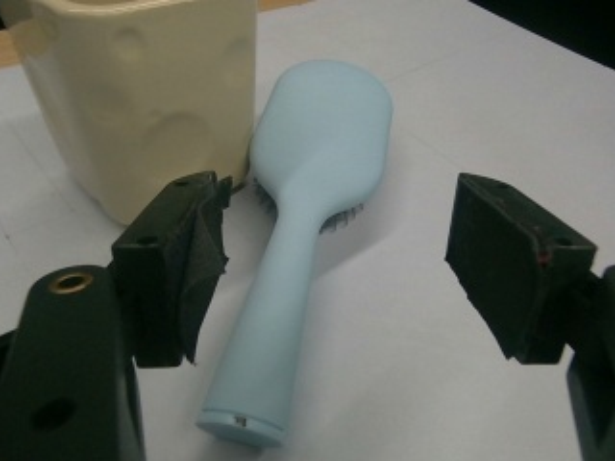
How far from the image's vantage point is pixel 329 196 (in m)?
0.200

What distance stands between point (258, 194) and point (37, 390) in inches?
7.49

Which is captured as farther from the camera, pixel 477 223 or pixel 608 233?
pixel 608 233

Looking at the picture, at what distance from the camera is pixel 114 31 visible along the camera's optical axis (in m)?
0.134

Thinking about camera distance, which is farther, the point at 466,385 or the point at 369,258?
the point at 369,258

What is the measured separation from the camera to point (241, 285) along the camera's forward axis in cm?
19.8

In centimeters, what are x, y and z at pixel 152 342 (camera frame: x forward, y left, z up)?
(8.1, 3.0, -2.2)

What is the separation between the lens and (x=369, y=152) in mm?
219

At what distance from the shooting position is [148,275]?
0.249 ft

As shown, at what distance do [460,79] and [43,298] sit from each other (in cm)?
37.2

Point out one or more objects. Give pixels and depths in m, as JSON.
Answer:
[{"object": "cup", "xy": [148, 97], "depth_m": 0.155}, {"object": "handle", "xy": [264, 327], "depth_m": 0.152}]

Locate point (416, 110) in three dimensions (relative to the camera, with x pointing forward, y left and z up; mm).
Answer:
(320, -84, 93)

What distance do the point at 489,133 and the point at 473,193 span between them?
9.61 inches

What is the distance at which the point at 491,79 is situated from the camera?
1.219ft

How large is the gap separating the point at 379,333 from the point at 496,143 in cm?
19.3

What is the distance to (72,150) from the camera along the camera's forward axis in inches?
7.48

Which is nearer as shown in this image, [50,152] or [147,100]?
[147,100]

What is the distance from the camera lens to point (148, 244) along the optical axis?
0.075m
